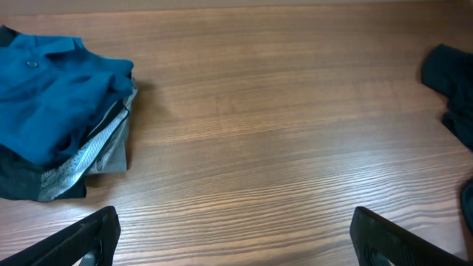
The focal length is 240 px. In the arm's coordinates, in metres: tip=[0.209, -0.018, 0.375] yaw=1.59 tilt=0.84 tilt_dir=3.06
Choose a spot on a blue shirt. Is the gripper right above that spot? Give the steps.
Blue shirt: at (55, 88)
Where the gripper would land: (212, 227)
Offset right in the image ≈ -0.257 m
Offset up in the image ≈ 0.199 m
Image right, in the arm's axes = (cos(yaw), sin(yaw)) = (cos(1.59), sin(1.59)) = (-0.019, 1.000)
Image up, in the arm's axes = (-sin(yaw), cos(yaw)) = (-1.000, -0.019)
Move = offset right * image right + offset up * image up = -0.257 * (-0.019, 1.000) + 0.199 * (-1.000, -0.019) = (-0.194, -0.261) m
Goal = tip + move = (0.209, -0.018) + (-0.194, -0.261) = (0.015, -0.279) m
Distance to move = sqrt((-0.194)^2 + (-0.261)^2) = 0.325 m
Lined up (within 0.02 m)? 0.325 >= 0.02, so no
